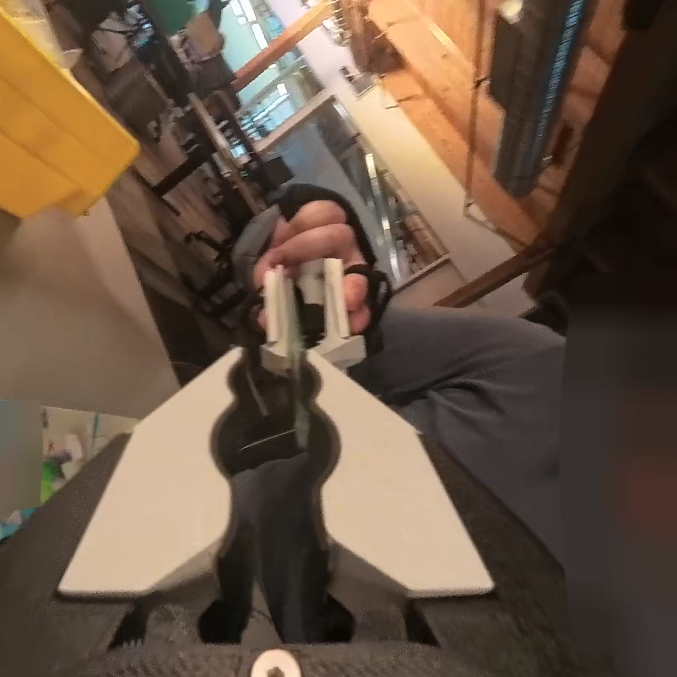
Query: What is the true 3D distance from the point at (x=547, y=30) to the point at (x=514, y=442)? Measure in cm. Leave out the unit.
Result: 334.7
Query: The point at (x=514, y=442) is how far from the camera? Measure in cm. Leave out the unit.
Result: 37.5
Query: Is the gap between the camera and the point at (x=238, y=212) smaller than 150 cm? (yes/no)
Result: no
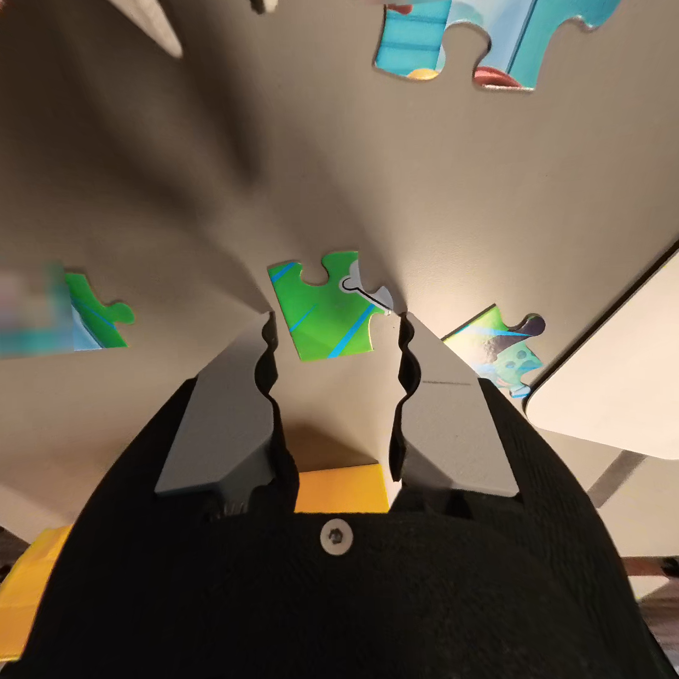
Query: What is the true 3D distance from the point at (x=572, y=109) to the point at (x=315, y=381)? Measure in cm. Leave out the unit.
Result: 16.7
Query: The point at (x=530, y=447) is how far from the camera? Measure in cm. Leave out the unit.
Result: 7.0
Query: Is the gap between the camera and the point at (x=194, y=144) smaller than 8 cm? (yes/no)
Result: no
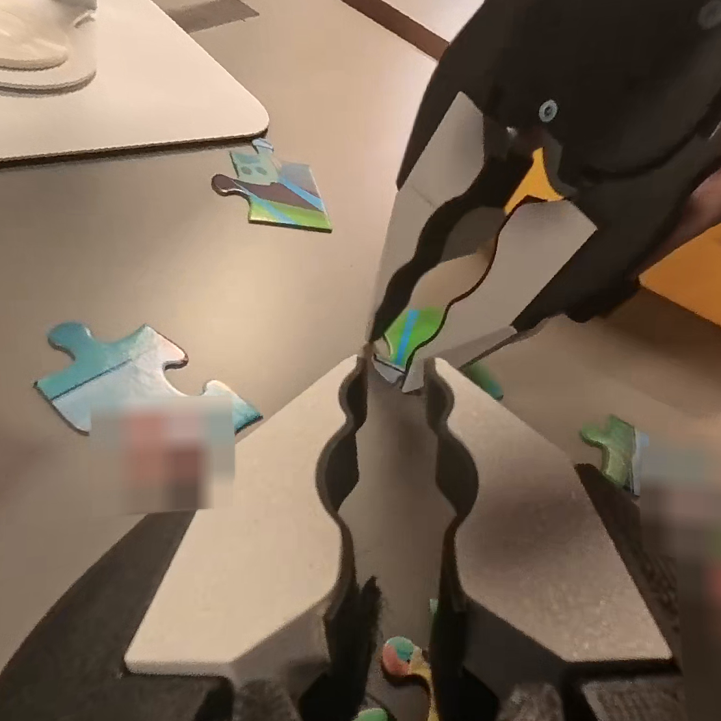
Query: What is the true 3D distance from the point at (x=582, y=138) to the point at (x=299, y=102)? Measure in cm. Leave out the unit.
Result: 26.0
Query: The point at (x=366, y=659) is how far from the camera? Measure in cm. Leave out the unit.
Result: 15.0
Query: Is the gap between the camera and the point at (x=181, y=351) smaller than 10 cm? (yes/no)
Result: no
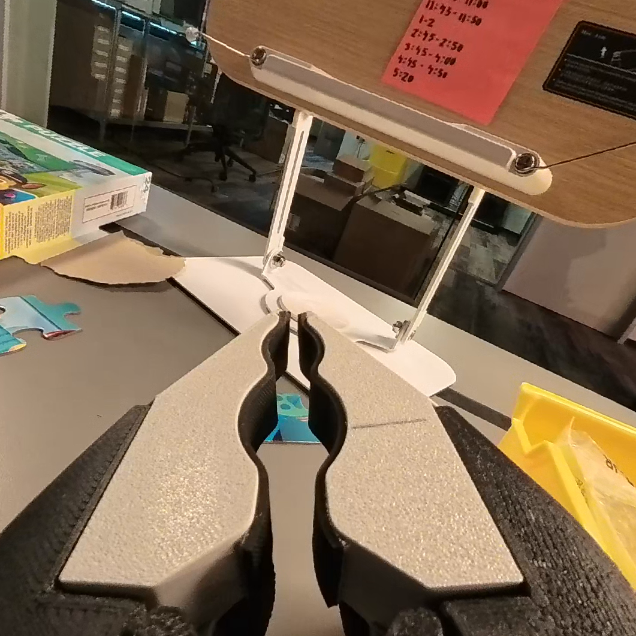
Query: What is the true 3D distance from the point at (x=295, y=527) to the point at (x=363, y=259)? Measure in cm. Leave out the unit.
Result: 273.0
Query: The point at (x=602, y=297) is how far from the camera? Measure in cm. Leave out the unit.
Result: 373.1
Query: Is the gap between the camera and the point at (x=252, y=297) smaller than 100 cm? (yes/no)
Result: yes
